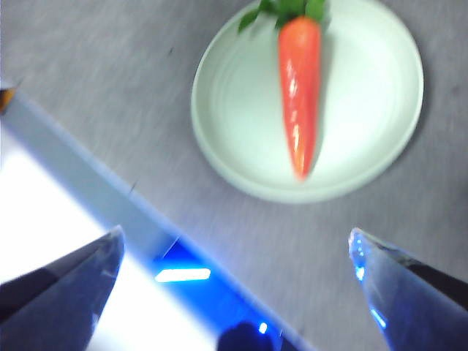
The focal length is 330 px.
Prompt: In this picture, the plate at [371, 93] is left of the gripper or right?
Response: Right

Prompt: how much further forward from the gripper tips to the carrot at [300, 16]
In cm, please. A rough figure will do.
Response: ~21 cm

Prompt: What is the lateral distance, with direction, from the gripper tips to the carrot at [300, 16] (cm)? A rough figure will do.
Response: Right by 5 cm

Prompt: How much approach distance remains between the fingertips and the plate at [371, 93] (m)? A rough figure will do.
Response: ~0.18 m

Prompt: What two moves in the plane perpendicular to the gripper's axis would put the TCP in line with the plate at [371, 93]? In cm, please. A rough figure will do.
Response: Right by 12 cm, up by 3 cm

